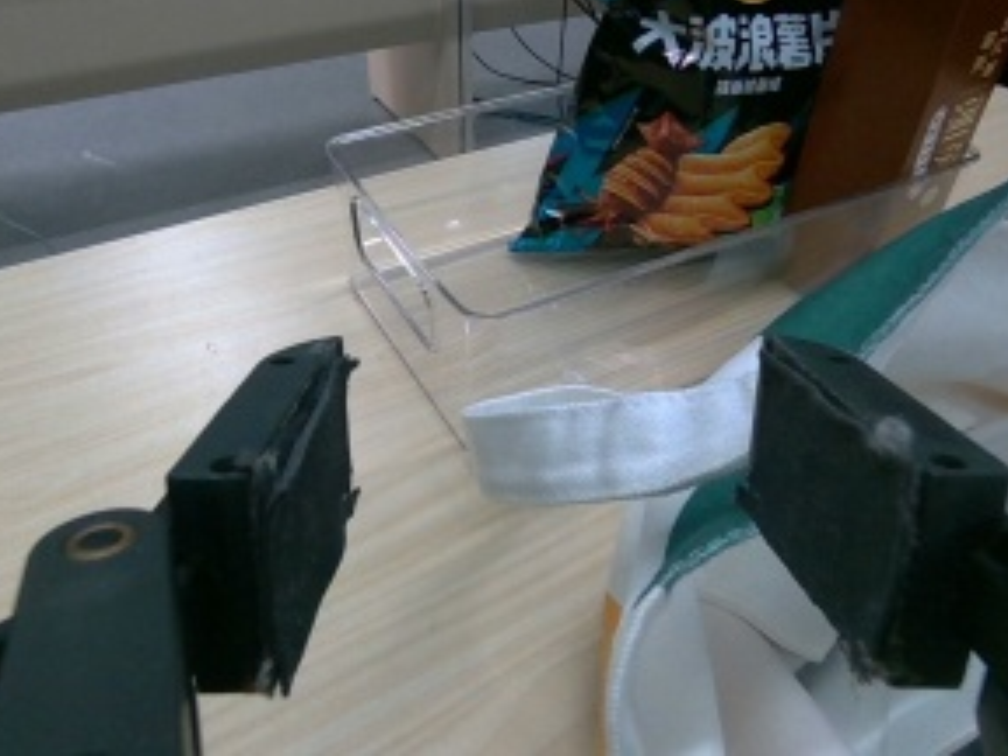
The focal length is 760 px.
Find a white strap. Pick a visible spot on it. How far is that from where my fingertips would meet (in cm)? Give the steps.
Where the fingertips would meet: at (556, 387), depth ≈ 11.4 cm
White strap: at (568, 442), depth ≈ 18.0 cm
Forward = object depth − fingertip depth = 18.0 − 11.4 = 6.6 cm
Right of the fingertips ≈ 0.8 cm
Down from the fingertips ≈ 1.7 cm
Straight-line distance = √(forward² + right² + down²) = √(6.6² + 0.8² + 1.7²) = 6.9 cm
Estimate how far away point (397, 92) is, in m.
2.04
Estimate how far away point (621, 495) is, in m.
0.17
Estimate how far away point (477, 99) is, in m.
2.12
